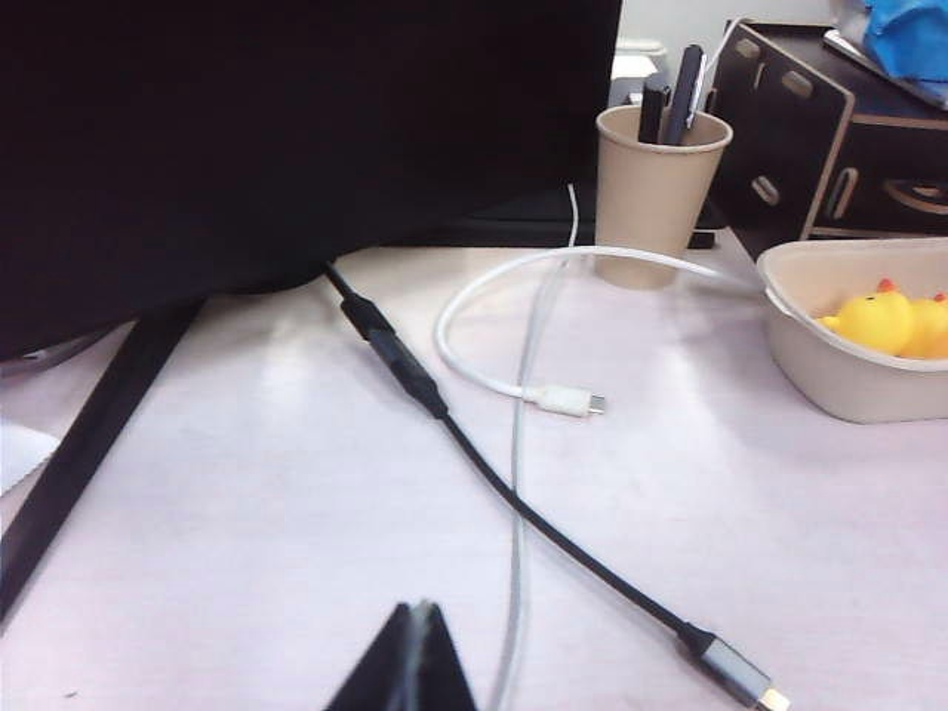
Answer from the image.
Tell me the sideways offset of the yellow duck doll relative to the end effector.
Answer:
20.5 cm right
Is the gripper going to be short of the yellow duck doll even after moving 40 cm in the direction it points?
Answer:
no
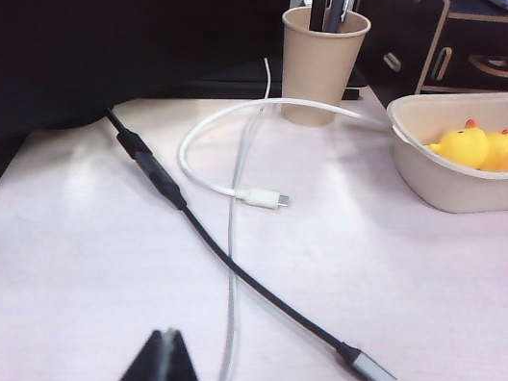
Tell me the sideways offset of the yellow duck doll relative to the end effector.
Answer:
20.8 cm right
Is the gripper going to be short of the yellow duck doll even after moving 60 cm in the direction it points?
Answer:
no
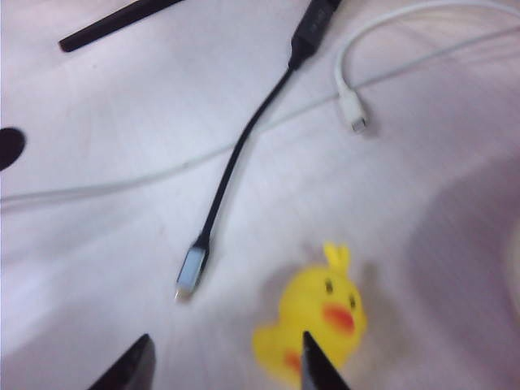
Tell me the sideways offset of the yellow duck doll relative to the end effector.
Answer:
3.0 cm right
Is the gripper going to be short of the yellow duck doll even after moving 8 cm in the direction it points?
Answer:
no
